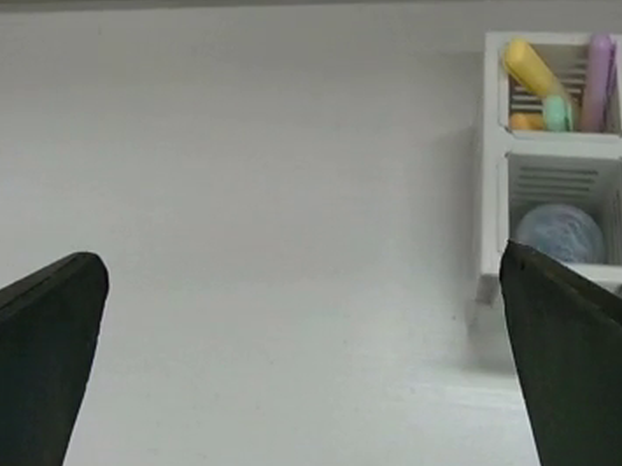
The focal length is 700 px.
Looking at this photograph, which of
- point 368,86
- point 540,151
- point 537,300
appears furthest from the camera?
point 368,86

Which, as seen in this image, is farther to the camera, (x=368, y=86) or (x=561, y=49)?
(x=368, y=86)

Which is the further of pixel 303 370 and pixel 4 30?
pixel 4 30

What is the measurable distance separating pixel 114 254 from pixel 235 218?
109 millimetres

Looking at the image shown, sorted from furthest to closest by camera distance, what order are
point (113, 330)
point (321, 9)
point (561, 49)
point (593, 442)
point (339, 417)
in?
point (321, 9) → point (113, 330) → point (339, 417) → point (561, 49) → point (593, 442)

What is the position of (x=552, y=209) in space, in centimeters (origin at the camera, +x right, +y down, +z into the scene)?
(16.9, -1.7, 48.0)

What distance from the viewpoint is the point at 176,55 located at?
695 millimetres

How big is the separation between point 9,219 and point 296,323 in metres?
0.292

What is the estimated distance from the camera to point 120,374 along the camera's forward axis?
1.871 ft

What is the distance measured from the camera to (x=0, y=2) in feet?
2.525

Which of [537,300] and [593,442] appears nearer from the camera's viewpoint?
[593,442]

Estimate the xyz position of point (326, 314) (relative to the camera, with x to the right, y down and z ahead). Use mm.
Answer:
(13, 64, 564)

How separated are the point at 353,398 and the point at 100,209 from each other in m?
0.286

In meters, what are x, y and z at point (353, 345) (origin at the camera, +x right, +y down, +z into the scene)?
(0.033, 0.087, 0.551)

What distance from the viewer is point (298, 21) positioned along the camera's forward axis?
2.261 ft

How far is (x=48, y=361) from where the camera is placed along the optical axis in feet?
0.400

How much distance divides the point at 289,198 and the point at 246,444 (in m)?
0.205

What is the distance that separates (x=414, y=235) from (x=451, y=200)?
0.045 meters

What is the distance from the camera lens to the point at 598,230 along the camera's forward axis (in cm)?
47.0

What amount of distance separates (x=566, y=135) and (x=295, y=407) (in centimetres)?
28.1

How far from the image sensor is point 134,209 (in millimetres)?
630

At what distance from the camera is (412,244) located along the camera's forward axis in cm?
57.5

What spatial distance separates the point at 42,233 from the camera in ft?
2.079
